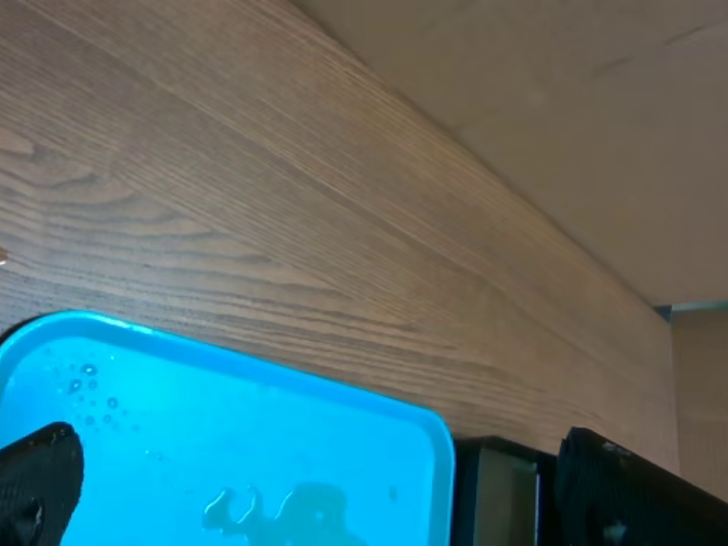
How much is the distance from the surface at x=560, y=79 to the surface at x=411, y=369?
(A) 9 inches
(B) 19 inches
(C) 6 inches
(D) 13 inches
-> D
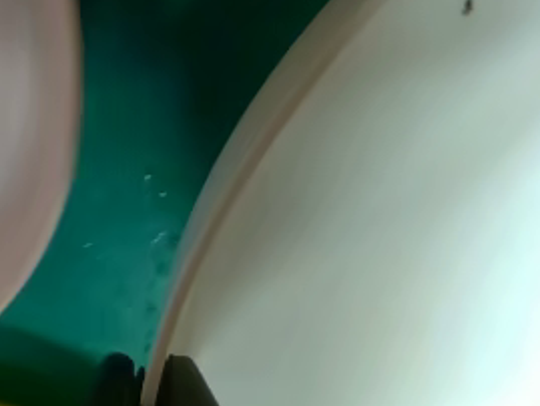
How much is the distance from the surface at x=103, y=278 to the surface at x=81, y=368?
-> 1 inch.
